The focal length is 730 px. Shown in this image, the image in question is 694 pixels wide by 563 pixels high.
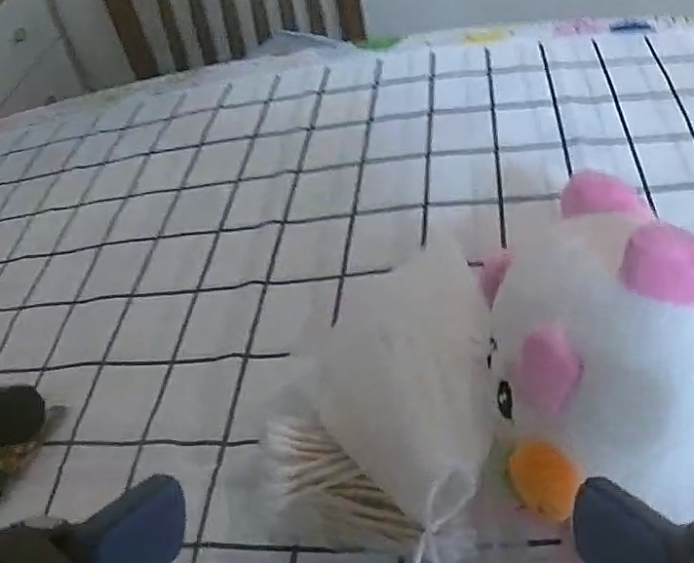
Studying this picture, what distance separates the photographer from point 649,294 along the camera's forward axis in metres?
0.18

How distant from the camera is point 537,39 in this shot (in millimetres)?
489

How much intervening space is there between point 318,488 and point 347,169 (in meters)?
0.22

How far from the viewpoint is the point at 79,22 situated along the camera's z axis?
3.994 ft

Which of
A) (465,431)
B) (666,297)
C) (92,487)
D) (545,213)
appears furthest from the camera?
(545,213)

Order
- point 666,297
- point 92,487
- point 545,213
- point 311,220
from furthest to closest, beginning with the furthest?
1. point 311,220
2. point 545,213
3. point 92,487
4. point 666,297

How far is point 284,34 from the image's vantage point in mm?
1095

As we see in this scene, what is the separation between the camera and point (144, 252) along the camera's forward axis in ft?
1.32

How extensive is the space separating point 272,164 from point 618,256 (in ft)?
0.93

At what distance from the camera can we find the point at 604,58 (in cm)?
45.3

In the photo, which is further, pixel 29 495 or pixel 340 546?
pixel 29 495

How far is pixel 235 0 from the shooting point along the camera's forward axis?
114.1 centimetres

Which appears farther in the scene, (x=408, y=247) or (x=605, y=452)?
(x=408, y=247)

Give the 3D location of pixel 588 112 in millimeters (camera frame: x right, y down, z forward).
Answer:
(142, -102, 408)

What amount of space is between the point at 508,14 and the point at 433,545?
1.12 m

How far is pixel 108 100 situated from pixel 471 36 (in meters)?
0.30

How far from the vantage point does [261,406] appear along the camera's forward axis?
0.980ft

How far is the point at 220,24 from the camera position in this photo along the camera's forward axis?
3.863ft

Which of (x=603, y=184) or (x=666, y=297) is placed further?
(x=603, y=184)

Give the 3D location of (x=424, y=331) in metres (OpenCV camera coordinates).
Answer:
(0.026, 0.017, 0.242)

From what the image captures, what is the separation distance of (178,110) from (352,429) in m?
0.36

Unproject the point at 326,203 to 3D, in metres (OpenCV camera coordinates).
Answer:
(-0.012, -0.043, 0.395)

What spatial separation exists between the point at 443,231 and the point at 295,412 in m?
0.13
